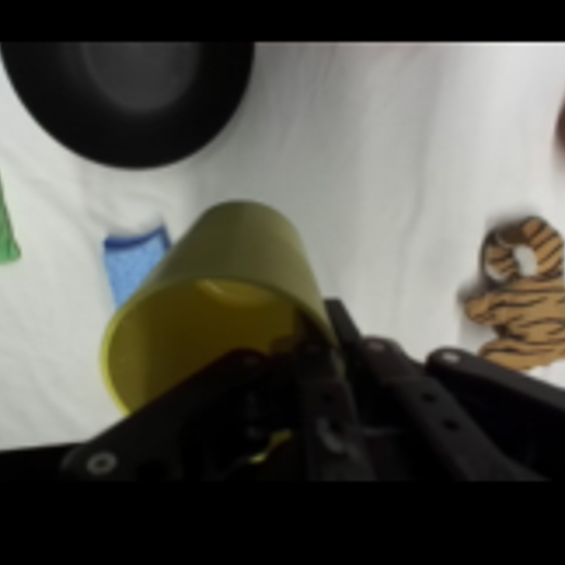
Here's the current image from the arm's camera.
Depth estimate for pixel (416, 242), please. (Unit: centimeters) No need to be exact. Pixel (416, 242) sits about 43 centimeters away.
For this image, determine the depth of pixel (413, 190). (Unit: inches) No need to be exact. Approximately 16 inches.
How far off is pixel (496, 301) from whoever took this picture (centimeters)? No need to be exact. Pixel (496, 301) sits about 41 centimeters away.
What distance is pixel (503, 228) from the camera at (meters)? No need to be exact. Estimated at 0.43 meters.
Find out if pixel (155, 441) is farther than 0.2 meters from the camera No
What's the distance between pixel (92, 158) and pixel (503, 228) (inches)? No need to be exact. My estimate is 15 inches.
